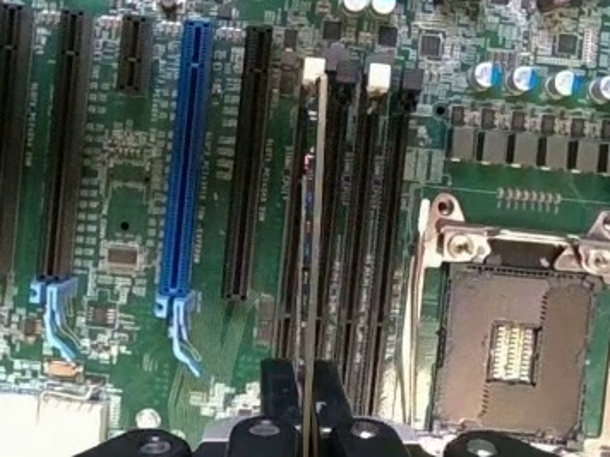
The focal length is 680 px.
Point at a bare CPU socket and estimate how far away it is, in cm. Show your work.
Pixel: (520, 334)
Edges: (438, 346), (583, 360)
Span in pixels = √((583 - 438)² + (360 - 346)²) = 146 px
Actual span ≈ 4.9 cm
Distance from the camera = focal length · actual span / span in pixels = 680 · 4.9 / 146 = 22.8 cm
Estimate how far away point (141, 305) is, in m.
0.230
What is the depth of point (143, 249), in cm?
23.0
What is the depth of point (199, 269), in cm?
23.0
